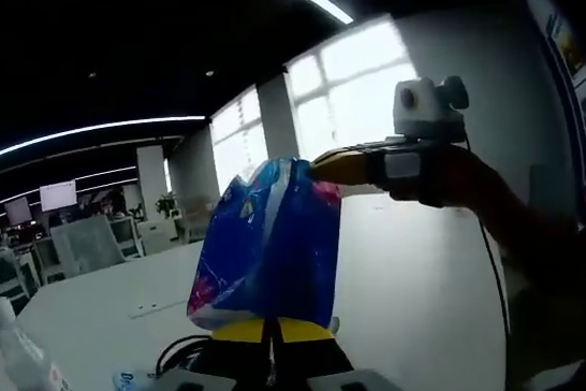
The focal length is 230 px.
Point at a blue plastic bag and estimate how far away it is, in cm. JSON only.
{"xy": [270, 247], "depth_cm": 12.7}
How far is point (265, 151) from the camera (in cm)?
367.9
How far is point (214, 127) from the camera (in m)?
4.782
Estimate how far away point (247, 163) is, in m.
4.085
